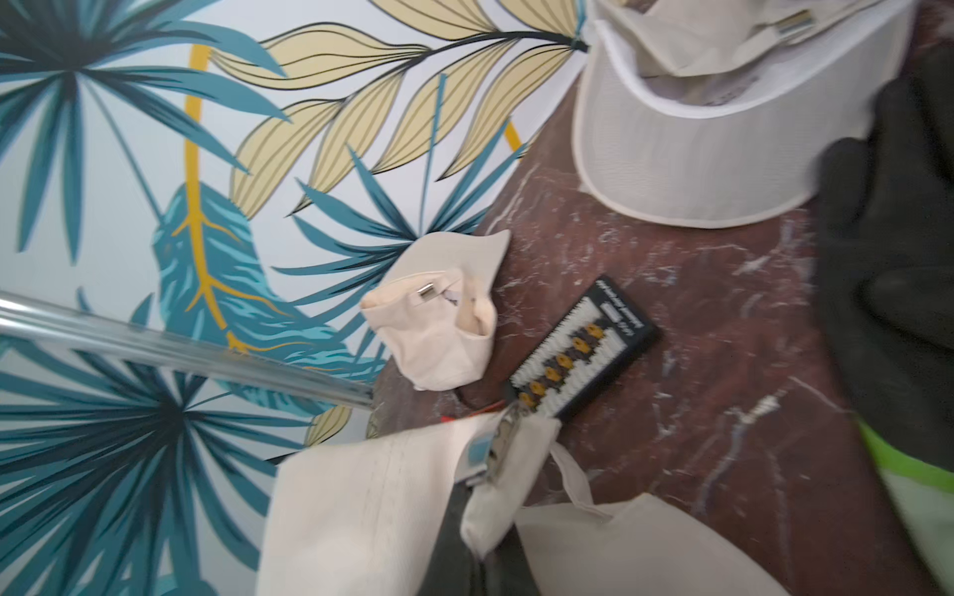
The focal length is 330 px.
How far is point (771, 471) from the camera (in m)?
0.179
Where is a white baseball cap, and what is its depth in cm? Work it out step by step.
Position in the image: (429, 311)
Endpoints: (416, 388), (440, 232)
Size in pixels = √((440 - 416)² + (388 - 232)²) = 158 px
True size ≈ 21.3 cm
Depth = focal length × true size / size in pixels = 330 × 21.3 / 158 = 44.5 cm
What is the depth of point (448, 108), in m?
0.461
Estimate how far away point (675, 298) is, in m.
0.250
